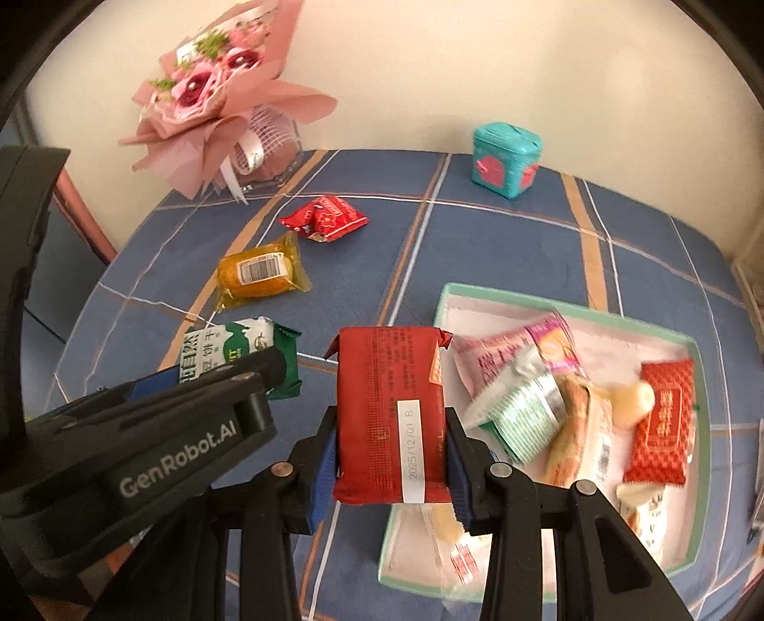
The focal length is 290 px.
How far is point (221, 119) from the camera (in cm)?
20.8
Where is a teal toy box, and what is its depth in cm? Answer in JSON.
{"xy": [507, 152], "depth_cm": 28.0}
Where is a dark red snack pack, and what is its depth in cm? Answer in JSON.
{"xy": [391, 417], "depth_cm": 10.2}
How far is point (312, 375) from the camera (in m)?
0.24
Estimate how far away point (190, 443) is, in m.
0.05
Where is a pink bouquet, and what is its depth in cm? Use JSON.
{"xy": [216, 115], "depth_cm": 24.2}
